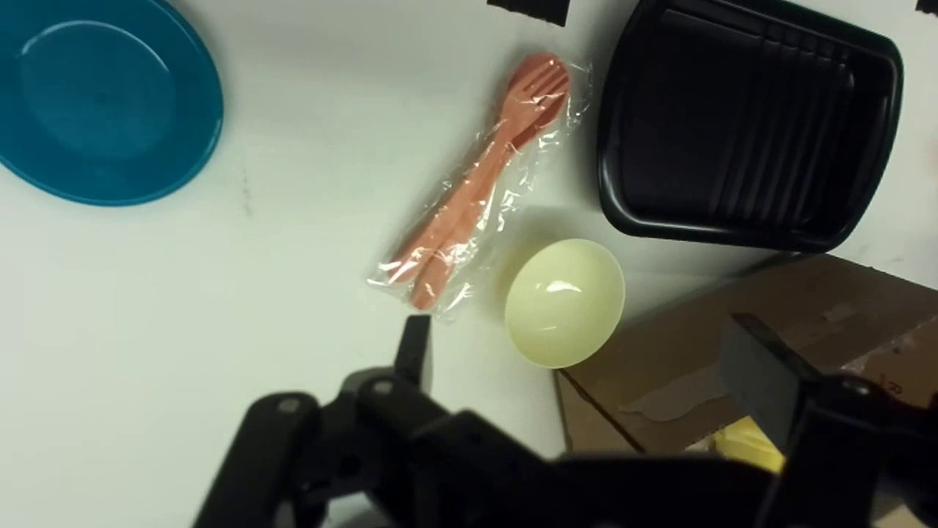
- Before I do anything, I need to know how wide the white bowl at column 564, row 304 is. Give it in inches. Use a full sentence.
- The breadth of the white bowl at column 564, row 304 is about 3.3 inches.
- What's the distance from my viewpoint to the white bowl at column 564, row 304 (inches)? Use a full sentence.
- Measured from the camera, the white bowl at column 564, row 304 is 14.5 inches away.
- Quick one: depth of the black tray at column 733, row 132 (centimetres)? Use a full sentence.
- In camera coordinates, the black tray at column 733, row 132 has a depth of 37.4 centimetres.
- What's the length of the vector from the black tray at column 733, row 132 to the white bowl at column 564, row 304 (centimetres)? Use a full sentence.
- The direct distance between the black tray at column 733, row 132 and the white bowl at column 564, row 304 works out to 16.9 centimetres.
